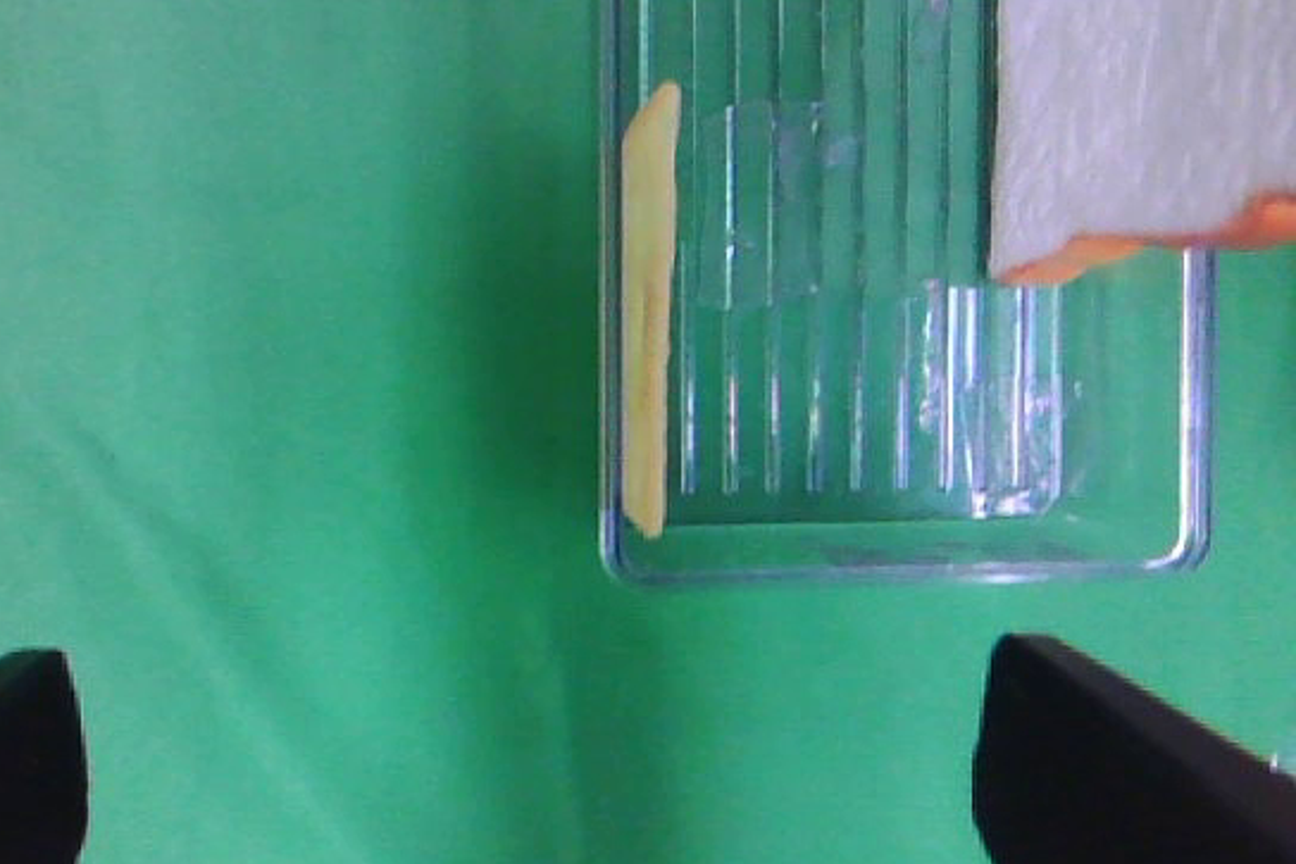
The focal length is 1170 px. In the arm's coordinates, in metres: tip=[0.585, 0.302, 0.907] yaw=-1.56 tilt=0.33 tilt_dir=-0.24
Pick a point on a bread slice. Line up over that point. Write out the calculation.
Bread slice: pixel (1144, 134)
Going straight down, the gripper lands at: (456, 509)
Error right in the image ≈ 0.134 m
Error up in the image ≈ 0.085 m
Image right, in the arm's axes = (cos(yaw), sin(yaw)) = (cos(-1.56), sin(-1.56)) = (0.011, -1.000)
Image up, in the arm's axes = (-sin(yaw), cos(yaw)) = (1.000, 0.011)
Move = error right * image right + error up * image up = 0.134 * (0.011, -1.000) + 0.085 * (1.000, 0.011) = (0.086, -0.133) m
Goal = tip + move = (0.585, 0.302) + (0.086, -0.133) = (0.671, 0.169) m
Length of the move = sqrt(0.086^2 + (-0.133)^2) = 0.158 m
Lined up before moving (within 0.02 m)? 0.158 >= 0.02, so no
